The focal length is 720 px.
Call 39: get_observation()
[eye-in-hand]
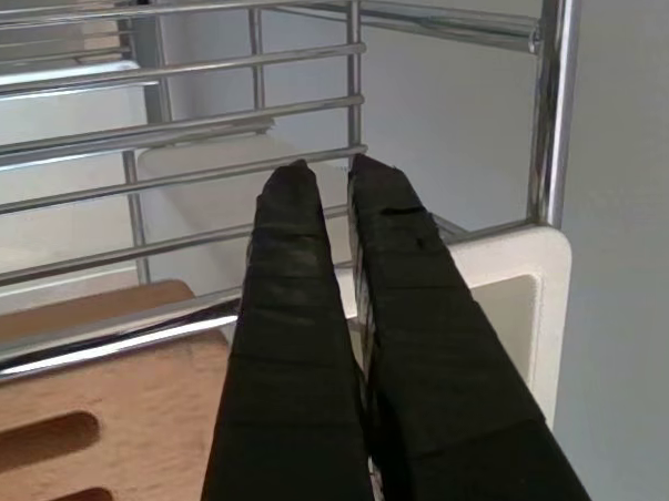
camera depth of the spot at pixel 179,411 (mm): 150
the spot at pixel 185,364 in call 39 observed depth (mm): 146
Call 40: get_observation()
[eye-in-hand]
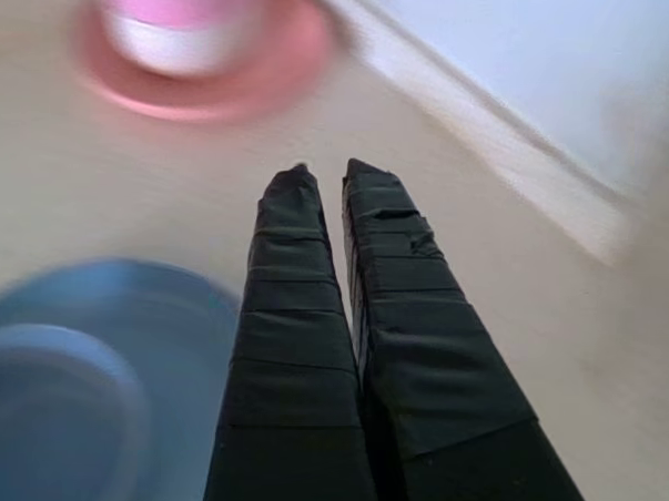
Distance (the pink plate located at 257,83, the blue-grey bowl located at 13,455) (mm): 322
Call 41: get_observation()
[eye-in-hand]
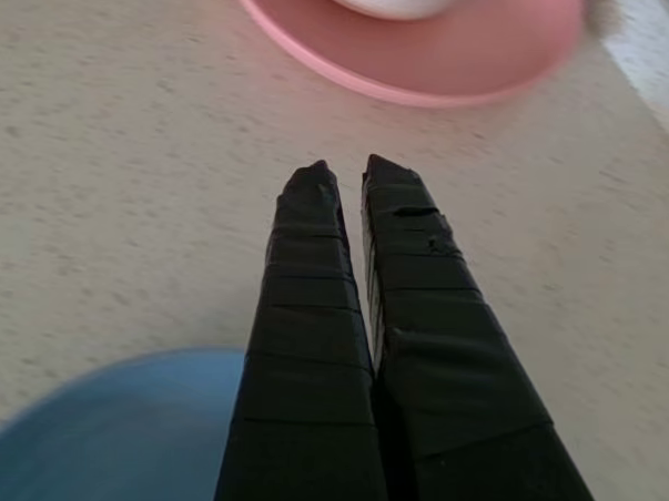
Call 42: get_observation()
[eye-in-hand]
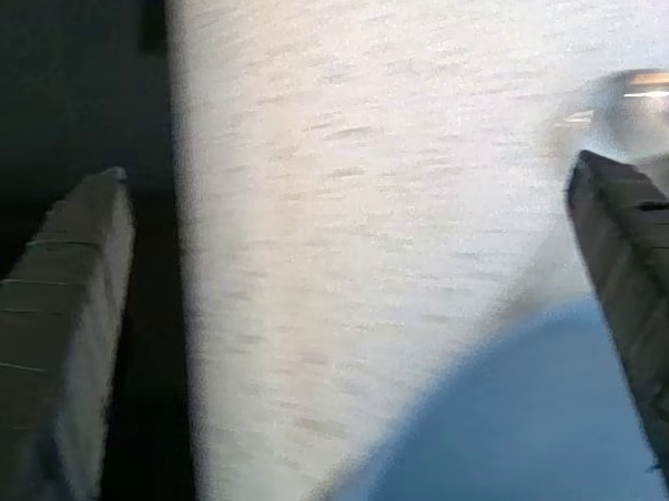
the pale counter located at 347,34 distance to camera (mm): 235
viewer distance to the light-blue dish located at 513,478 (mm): 206
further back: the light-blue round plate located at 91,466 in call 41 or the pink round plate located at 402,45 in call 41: pink round plate
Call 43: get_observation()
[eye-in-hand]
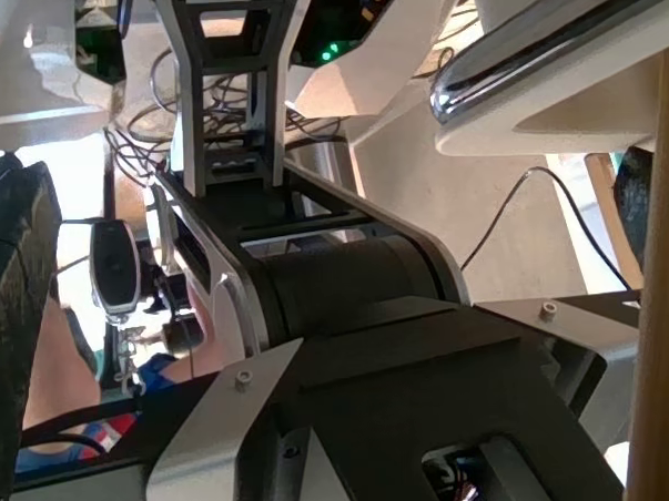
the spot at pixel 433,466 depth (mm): 439
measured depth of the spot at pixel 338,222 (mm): 643
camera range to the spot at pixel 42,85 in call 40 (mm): 536
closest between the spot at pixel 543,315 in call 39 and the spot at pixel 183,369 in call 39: spot at pixel 183,369 in call 39
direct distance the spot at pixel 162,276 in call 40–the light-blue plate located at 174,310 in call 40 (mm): 21
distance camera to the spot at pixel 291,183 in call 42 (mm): 218
